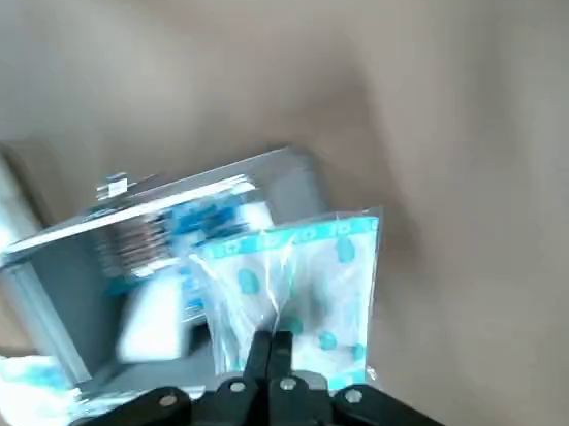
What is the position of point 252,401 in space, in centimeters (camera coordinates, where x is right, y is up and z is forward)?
(-0.8, -5.0, 10.5)

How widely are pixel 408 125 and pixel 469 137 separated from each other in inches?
1.83

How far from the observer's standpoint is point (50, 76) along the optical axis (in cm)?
39.1

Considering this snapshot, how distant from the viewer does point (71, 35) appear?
36.9 centimetres

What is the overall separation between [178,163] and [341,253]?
10.65 inches

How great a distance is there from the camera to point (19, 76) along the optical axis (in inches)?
15.83

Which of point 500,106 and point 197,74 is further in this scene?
point 197,74

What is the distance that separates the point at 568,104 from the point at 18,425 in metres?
0.748

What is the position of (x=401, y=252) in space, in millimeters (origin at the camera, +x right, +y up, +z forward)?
(103, -34, 349)

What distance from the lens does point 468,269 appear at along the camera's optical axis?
336mm

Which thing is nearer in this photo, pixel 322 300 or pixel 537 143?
pixel 322 300

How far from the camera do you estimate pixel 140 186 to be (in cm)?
40.5

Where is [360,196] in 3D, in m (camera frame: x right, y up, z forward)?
(0.066, 0.014, 0.342)

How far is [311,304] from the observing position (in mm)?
154

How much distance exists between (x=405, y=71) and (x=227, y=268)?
8.76 inches

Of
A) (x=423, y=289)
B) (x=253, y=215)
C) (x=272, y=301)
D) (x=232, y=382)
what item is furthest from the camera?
(x=423, y=289)

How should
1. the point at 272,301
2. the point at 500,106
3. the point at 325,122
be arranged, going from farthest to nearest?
1. the point at 325,122
2. the point at 500,106
3. the point at 272,301

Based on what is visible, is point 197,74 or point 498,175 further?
point 197,74

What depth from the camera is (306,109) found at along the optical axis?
33.0cm

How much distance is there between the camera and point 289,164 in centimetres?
33.9

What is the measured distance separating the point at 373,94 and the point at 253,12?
11.5 centimetres

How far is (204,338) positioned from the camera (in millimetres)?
388

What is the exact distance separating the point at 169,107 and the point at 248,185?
0.164 metres
